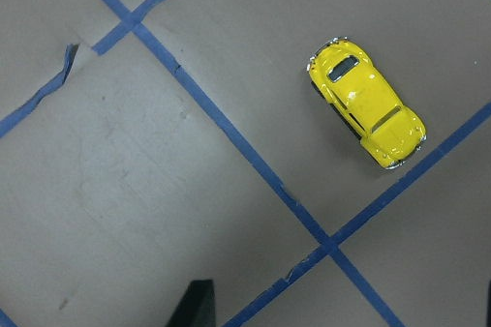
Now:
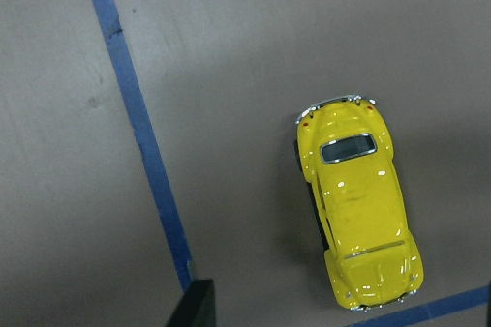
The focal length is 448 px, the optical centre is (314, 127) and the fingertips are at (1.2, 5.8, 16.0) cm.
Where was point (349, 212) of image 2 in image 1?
[360, 101]
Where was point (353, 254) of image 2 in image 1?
[375, 127]
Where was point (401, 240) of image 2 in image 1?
[398, 107]
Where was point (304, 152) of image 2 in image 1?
[320, 85]
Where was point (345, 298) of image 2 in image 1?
[385, 160]
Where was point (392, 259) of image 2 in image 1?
[399, 122]
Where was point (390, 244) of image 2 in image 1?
[392, 111]
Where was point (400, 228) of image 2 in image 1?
[396, 103]
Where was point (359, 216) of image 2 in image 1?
[367, 101]
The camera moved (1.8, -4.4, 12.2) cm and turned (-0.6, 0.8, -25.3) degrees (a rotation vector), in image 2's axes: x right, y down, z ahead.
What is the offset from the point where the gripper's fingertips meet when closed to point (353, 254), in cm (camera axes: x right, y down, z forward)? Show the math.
Same point in image 1: (375, 127)
Lens distortion: small
Corrected for the turn = (375, 127) rotated by (0.6, -0.8, 25.3) degrees = (364, 147)
Parallax in y = 147 − 254 = -107 px
Pixels from centre = 147 − 127 = 20 px
Depth = (focal length × move down − pixels from centre × move ahead) / parallax = (448 × (-4.4) − 20 × 12.2) / (-107) = (-1971.2 − 244) / (-107) = -2215.2 / (-107) = 20.7 cm
Right of the camera = (x − centre x) × depth / focal length = (353 − 314) × 20.7 / 448 = 1.8 cm
Down from the camera = (y − centre y) × depth / focal length = (254 − 127) × 20.7 / 448 = 5.9 cm
From the fingertips = (right, down, depth) − fingertips = (1.8, 5.9, 20.7) − (1.2, 5.8, 16.0) = (0.6, 0.1, 4.7) cm
Between the fingers? no
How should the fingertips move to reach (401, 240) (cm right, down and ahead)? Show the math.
Same point in image 1: (398, 107)
Lens distortion: small
Corrected for the turn = (398, 107) rotated by (0.6, -0.8, 25.3) degrees = (393, 139)
Parallax in y = 139 − 240 = -101 px
Pixels from centre = 139 − 127 = 12 px
Depth = (focal length × move down − pixels from centre × move ahead) / parallax = (448 × (-4.4) − 12 × 12.2) / (-101) = (-1971.2 − 146.4) / (-101) = -2117.6 / (-101) = 21.0 cm
Right of the camera = (x − centre x) × depth / focal length = (401 − 314) × 21.0 / 448 = 4.1 cm
Down from the camera = (y − centre y) × depth / focal length = (240 − 127) × 21.0 / 448 = 5.3 cm
From the fingertips = (right, down, depth) − fingertips = (4.1, 5.3, 21.0) − (1.2, 5.8, 16.0) = (2.9, -0.5, 5.0) cm
Between the fingers? no
